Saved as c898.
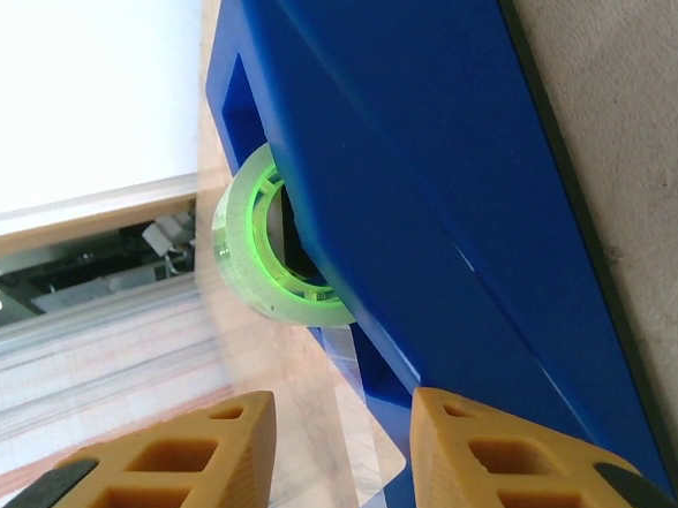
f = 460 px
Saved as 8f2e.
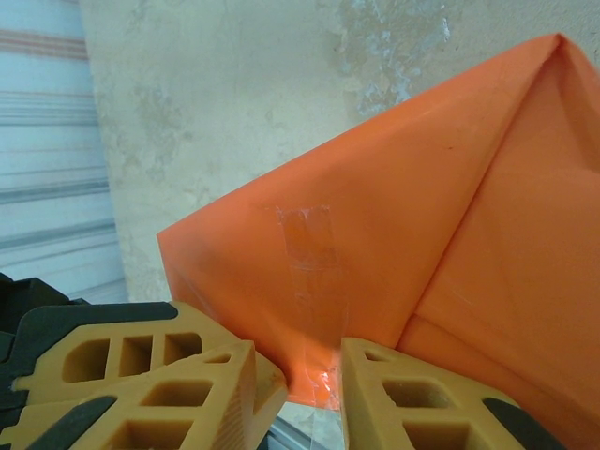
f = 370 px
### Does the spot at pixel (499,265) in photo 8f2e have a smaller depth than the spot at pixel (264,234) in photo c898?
Yes

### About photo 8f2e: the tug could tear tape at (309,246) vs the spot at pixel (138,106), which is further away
spot at pixel (138,106)

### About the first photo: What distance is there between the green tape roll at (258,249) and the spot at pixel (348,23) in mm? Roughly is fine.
49

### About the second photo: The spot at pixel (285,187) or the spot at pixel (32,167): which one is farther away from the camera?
spot at pixel (32,167)

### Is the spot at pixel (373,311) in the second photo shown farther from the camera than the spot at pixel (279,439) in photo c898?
No

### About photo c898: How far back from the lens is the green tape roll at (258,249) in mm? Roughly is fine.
94

